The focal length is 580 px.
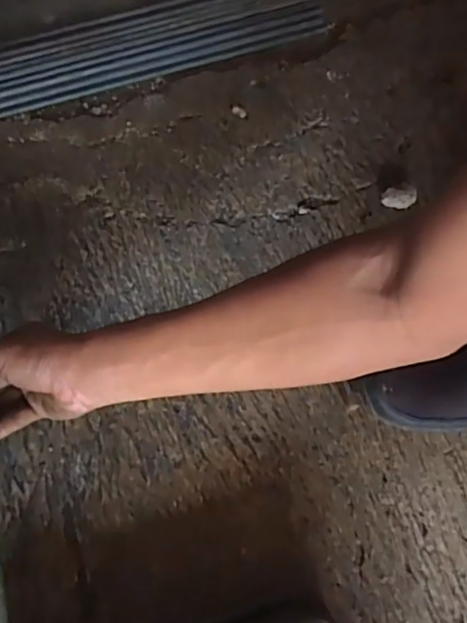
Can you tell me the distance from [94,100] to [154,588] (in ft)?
1.922

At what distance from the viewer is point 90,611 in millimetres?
475

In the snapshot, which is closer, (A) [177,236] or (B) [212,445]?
(B) [212,445]

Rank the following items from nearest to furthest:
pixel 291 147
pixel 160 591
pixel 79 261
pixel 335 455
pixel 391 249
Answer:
pixel 391 249 < pixel 160 591 < pixel 335 455 < pixel 79 261 < pixel 291 147

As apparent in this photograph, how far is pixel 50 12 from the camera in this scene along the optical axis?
32.11 inches

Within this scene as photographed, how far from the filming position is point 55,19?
0.811m

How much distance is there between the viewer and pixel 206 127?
713 millimetres

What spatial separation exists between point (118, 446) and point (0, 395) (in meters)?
0.116

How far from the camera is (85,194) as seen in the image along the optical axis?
2.173ft

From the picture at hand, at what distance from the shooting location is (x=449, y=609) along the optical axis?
489mm

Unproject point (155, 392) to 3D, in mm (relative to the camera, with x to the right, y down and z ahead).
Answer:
(-59, 60, 432)

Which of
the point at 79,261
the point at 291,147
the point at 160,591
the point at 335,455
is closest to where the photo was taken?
the point at 160,591

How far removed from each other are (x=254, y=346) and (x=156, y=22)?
1.940 ft

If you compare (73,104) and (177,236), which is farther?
(73,104)

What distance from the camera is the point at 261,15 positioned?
0.794 meters

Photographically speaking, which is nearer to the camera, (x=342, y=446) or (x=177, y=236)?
(x=342, y=446)

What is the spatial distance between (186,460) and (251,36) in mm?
584

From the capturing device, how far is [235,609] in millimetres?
479

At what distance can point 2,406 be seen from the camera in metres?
0.480

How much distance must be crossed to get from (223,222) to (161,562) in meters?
0.352

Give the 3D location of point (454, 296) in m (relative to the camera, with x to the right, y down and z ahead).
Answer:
(0.114, -0.008, 0.297)

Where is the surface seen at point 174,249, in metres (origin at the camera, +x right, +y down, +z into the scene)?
(-0.066, -0.069, 0.630)

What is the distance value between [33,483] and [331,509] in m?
0.267
